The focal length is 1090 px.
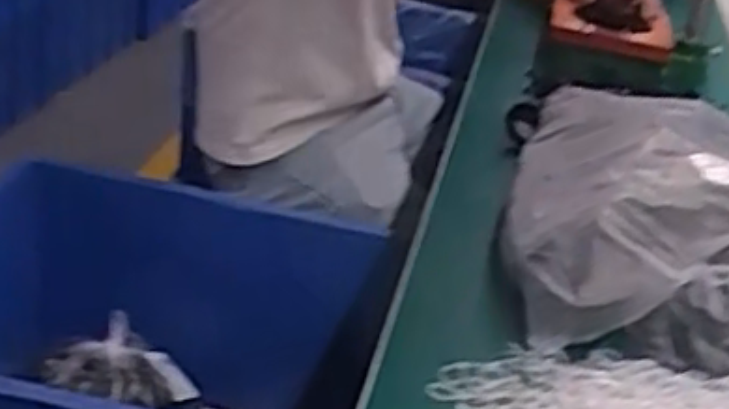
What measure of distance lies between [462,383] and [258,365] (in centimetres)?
61.4

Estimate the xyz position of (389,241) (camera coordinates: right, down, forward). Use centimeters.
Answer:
(3.0, 4.4, 127.5)

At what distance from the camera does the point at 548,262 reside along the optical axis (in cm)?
77.5

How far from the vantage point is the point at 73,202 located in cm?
122.4

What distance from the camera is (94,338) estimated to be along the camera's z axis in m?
1.26

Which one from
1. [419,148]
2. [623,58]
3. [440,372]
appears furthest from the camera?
[419,148]

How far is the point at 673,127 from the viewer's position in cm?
91.5

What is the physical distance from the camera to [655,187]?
32.75 inches

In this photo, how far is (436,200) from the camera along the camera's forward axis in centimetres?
99.1

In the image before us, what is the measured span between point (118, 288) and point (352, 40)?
45.9 centimetres

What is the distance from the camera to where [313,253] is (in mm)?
1275

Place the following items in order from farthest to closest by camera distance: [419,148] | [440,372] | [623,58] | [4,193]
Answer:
1. [419,148]
2. [623,58]
3. [4,193]
4. [440,372]

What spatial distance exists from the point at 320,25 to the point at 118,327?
492 mm

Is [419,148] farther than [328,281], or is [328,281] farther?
[419,148]

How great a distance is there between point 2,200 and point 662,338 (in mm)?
732

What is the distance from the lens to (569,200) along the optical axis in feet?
2.71

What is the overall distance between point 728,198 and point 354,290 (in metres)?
0.55

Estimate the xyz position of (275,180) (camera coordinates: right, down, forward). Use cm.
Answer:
(-11.2, -3.1, 138.3)

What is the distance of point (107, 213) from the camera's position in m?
1.24

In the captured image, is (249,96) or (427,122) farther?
(427,122)

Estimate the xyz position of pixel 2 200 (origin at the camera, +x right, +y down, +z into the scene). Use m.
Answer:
(-0.386, -0.004, 1.184)

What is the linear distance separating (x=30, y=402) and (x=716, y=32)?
0.94 meters

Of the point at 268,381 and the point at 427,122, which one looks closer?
the point at 268,381
